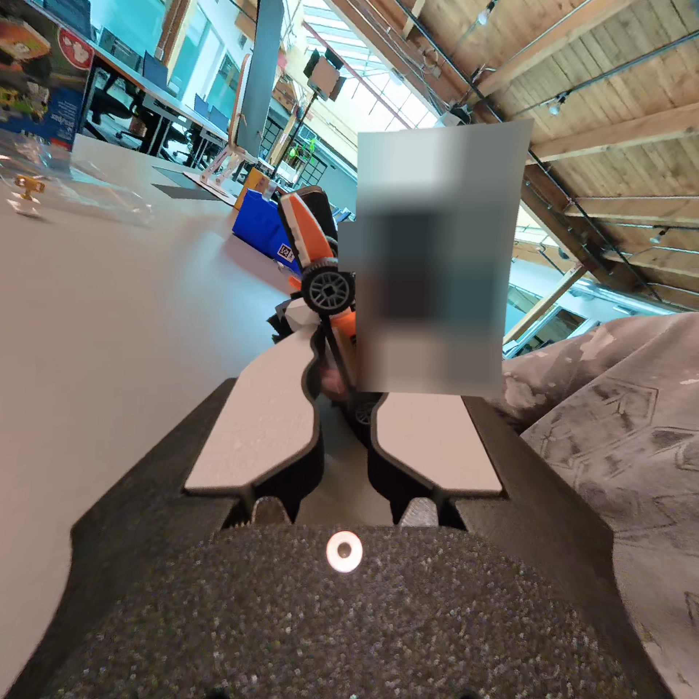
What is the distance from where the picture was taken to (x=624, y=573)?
0.215 m

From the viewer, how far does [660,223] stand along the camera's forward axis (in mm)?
3931

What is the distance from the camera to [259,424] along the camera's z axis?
0.077 meters

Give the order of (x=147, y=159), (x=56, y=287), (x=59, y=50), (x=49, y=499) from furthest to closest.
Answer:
(x=147, y=159)
(x=59, y=50)
(x=56, y=287)
(x=49, y=499)

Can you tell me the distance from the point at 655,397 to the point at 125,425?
419 millimetres

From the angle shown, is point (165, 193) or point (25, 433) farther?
point (165, 193)

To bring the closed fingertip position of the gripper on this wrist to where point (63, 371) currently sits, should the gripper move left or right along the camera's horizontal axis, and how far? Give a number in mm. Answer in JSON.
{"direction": "left", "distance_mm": 171}

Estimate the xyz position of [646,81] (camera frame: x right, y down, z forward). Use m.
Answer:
(2.734, -2.475, 2.704)

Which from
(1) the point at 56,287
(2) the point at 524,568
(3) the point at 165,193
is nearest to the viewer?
(2) the point at 524,568

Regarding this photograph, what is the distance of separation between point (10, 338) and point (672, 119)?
4.581 m

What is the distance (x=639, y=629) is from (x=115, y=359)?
0.402 m

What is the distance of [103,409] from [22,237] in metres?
0.195

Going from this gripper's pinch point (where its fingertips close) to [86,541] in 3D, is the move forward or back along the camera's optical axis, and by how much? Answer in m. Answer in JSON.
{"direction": "back", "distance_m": 0.091}

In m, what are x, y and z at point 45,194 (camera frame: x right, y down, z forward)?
(-0.327, -0.166, 0.315)

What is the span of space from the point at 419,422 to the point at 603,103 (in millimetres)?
4937

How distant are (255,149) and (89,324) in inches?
43.19

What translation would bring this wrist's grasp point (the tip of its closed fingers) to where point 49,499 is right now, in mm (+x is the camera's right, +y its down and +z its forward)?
(-130, 75, -15)

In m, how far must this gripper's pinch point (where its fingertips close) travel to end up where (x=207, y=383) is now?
0.157

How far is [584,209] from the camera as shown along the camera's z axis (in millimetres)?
4634

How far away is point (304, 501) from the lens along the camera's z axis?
0.209m

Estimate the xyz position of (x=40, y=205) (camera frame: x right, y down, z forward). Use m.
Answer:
(-0.312, -0.146, 0.296)

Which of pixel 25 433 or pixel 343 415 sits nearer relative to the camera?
pixel 25 433

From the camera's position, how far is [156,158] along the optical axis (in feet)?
2.749

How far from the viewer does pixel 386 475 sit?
7.1 centimetres

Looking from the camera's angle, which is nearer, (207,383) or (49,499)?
(49,499)

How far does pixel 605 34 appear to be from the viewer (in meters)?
2.600

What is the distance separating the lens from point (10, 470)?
0.128 metres
